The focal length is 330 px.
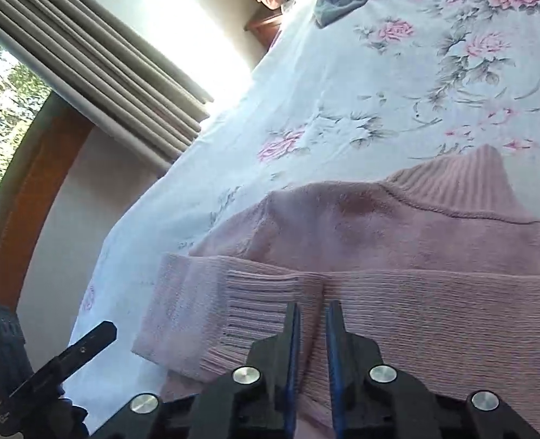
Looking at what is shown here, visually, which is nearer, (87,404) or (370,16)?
(87,404)

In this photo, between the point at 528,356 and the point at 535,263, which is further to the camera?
the point at 535,263

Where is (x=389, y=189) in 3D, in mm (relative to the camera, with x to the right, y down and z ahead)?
(97, -25, 259)

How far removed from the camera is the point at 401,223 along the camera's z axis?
238 mm

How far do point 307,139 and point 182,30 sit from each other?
111.4 centimetres

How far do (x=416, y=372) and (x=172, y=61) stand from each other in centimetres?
133.3

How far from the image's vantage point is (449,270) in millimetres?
194

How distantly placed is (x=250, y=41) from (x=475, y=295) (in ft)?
5.759

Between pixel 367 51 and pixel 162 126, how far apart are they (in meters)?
0.794

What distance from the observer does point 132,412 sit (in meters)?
0.066

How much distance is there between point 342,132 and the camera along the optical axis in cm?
49.0

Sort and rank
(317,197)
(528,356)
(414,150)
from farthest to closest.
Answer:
(414,150) → (317,197) → (528,356)

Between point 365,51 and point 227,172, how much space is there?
1.302ft

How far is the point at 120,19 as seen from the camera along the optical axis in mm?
999

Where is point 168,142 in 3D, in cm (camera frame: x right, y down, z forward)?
(-37.6, -27.7, 115.4)

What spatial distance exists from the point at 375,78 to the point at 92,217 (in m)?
1.052

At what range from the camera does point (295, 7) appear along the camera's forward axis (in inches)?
38.64

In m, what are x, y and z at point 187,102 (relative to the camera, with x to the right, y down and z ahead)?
(-0.325, -0.447, 1.198)

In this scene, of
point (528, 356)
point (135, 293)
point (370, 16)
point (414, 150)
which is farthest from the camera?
point (370, 16)

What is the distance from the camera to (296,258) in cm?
28.0

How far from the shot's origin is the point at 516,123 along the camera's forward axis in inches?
13.71

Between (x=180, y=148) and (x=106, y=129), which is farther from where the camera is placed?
(x=180, y=148)

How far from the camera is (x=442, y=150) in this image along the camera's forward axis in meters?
0.391
